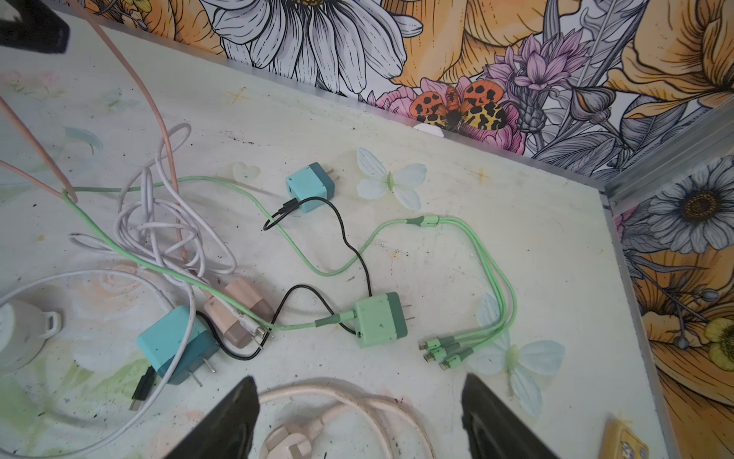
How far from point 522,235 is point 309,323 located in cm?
30.1

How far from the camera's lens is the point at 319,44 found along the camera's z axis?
1.263ft

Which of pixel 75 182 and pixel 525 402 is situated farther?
pixel 75 182

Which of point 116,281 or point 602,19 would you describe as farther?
point 602,19

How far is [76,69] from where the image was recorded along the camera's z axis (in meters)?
0.348

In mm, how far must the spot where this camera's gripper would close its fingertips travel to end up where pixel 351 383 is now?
161

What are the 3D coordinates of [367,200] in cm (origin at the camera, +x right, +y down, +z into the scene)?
(0.9, -5.0, 33.2)

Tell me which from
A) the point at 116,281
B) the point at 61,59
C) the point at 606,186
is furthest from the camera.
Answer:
the point at 606,186

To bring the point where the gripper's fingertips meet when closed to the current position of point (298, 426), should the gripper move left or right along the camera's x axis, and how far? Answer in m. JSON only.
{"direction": "left", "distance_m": 0.051}

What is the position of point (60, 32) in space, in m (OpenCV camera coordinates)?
(-0.151, -0.100, 0.130)

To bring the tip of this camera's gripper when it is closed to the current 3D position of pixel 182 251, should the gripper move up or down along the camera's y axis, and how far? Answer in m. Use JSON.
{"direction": "up", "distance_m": 0.042}

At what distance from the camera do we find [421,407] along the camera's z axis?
239mm

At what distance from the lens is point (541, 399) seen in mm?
261

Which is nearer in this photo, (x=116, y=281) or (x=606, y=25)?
(x=116, y=281)

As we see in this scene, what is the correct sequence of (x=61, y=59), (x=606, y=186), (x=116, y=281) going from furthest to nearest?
(x=606, y=186)
(x=61, y=59)
(x=116, y=281)

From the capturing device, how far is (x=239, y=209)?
29.7 cm

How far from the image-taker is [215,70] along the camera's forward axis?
390 mm

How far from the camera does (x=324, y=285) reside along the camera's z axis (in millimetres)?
275

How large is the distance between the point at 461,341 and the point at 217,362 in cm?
23.8

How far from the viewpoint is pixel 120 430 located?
0.174 metres

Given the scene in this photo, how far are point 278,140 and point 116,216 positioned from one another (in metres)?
0.196

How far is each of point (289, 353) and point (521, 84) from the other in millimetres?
443

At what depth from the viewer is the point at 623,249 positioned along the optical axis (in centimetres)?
43.4

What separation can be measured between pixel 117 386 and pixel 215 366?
0.073 meters

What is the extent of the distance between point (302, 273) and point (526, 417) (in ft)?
0.858

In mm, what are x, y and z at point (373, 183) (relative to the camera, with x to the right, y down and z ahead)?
(18, -74, 346)

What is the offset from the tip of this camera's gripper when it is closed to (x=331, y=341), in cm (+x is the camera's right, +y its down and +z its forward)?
(-2.7, 4.0, 15.7)
